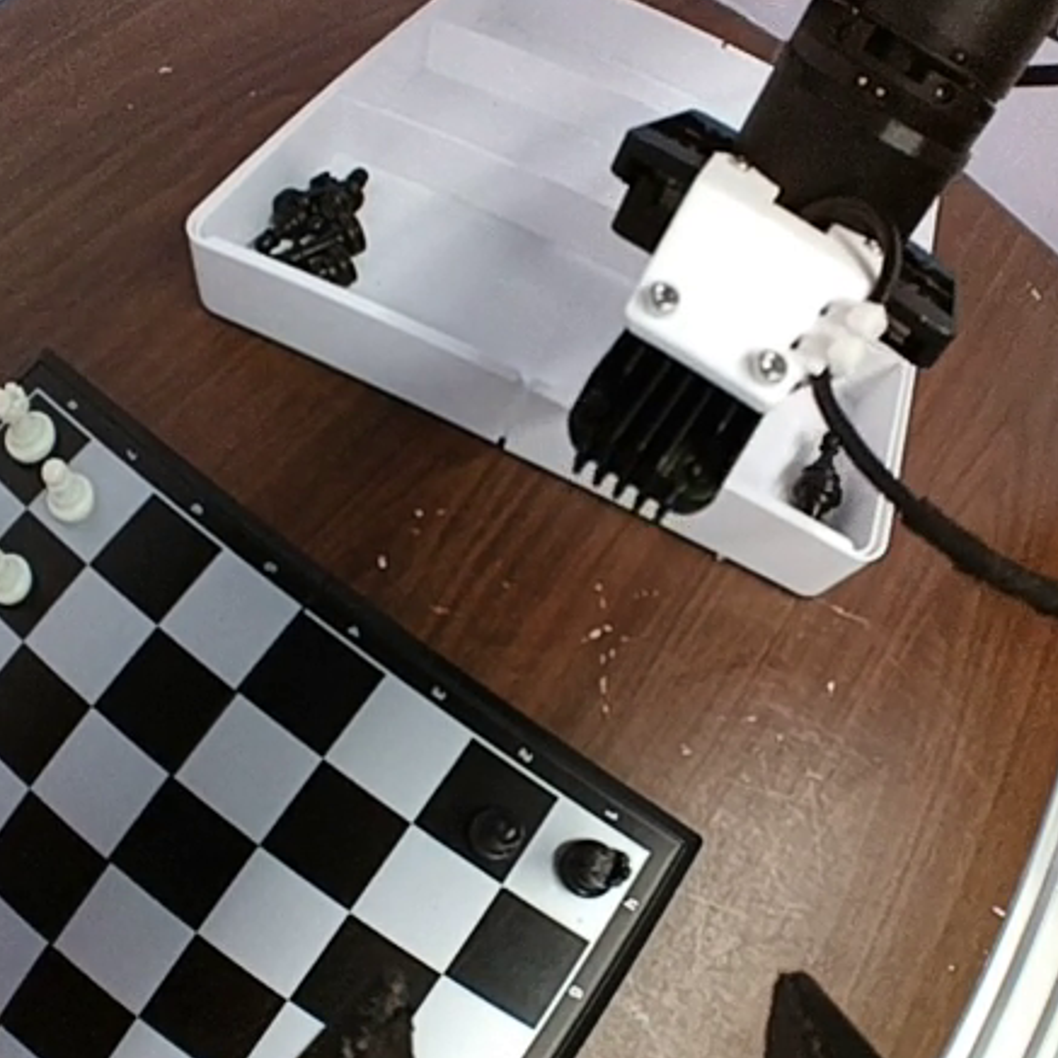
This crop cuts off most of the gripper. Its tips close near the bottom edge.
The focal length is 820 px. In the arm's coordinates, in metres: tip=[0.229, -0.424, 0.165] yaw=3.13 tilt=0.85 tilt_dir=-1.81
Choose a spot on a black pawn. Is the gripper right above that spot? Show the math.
Black pawn: pixel (591, 867)
Going straight down, the gripper lands at: (466, 955)
Error right in the image ≈ 0.035 m
Error up in the image ≈ 0.027 m
Image right, in the arm's axes = (cos(yaw), sin(yaw)) = (cos(3.13), sin(3.13)) = (-1.000, 0.012)
Image up, in the arm's axes = (-sin(yaw), cos(yaw)) = (-0.012, -1.000)
Move = error right * image right + error up * image up = 0.035 * (-1.000, 0.012) + 0.027 * (-0.012, -1.000) = (-0.035, -0.027) m
New position = tip + move = (0.229, -0.424) + (-0.035, -0.027) = (0.194, -0.451) m
Length of the move = sqrt((-0.035)^2 + (-0.027)^2) = 0.044 m
Lined up (within 0.02 m)? 0.044 >= 0.02, so no
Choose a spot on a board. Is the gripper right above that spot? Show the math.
Board: pixel (144, 846)
Going straight down, the gripper lands at: (466, 955)
Error right in the image ≈ -0.094 m
Error up in the image ≈ 0.023 m
Image right, in the arm's axes = (cos(yaw), sin(yaw)) = (cos(3.13), sin(3.13)) = (-1.000, 0.012)
Image up, in the arm's axes = (-sin(yaw), cos(yaw)) = (-0.012, -1.000)
Move = error right * image right + error up * image up = -0.094 * (-1.000, 0.012) + 0.023 * (-0.012, -1.000) = (0.094, -0.024) m
New position = tip + move = (0.229, -0.424) + (0.094, -0.024) = (0.323, -0.448) m
Length of the move = sqrt(0.094^2 + (-0.024)^2) = 0.097 m
Lined up (within 0.02 m)? 0.097 >= 0.02, so no
